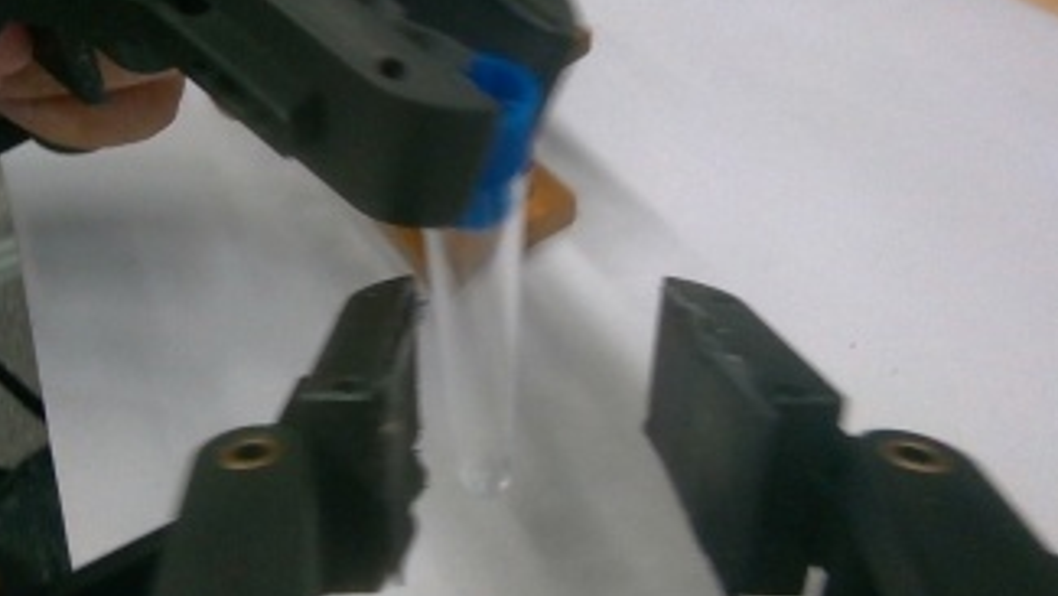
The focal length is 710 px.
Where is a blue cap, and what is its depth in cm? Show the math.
Pixel: (499, 76)
Opposite edges: (494, 225), (507, 63)
Span in pixels = √((507 − 494)² + (225 − 63)²) = 163 px
Real span ≈ 2.0 cm
Depth = focal length × real span / span in pixels = 710 × 2.0 / 163 = 8.7 cm
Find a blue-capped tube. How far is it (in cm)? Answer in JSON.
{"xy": [470, 249], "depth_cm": 10.2}
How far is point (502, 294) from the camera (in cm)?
11.2
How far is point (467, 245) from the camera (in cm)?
10.1
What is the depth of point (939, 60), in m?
0.345
